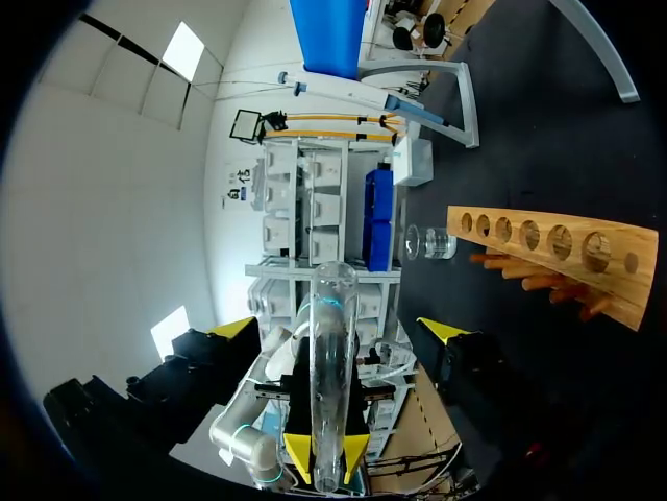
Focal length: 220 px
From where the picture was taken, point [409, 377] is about 89.4 inches away.
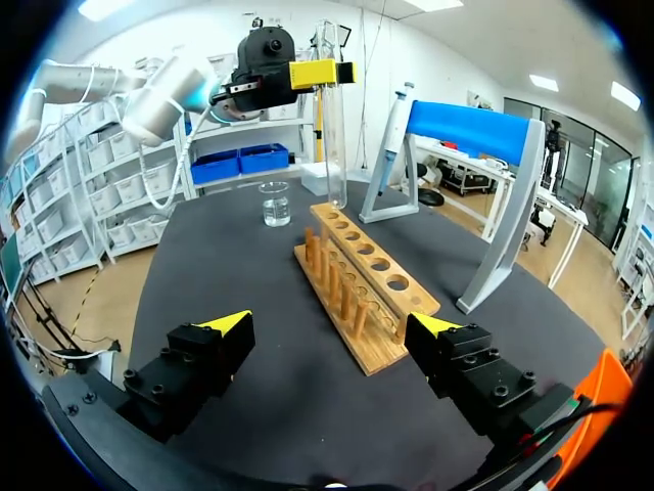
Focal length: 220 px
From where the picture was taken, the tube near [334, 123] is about 6.9 inches away.
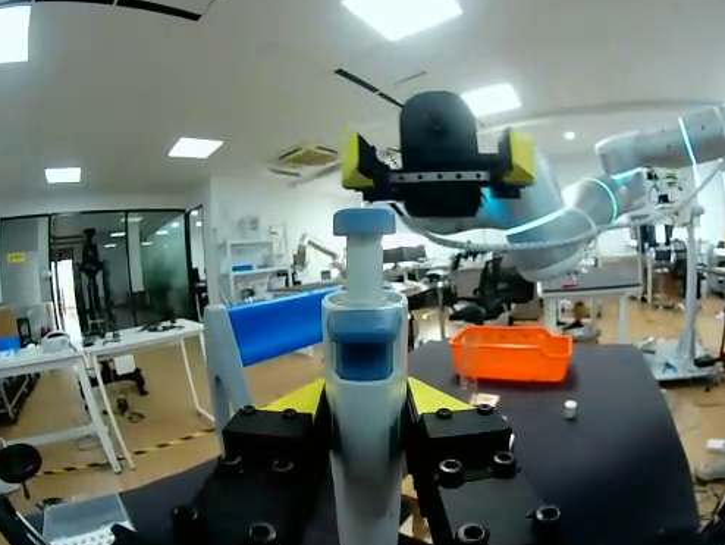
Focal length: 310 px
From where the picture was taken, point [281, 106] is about 109.2 inches away.
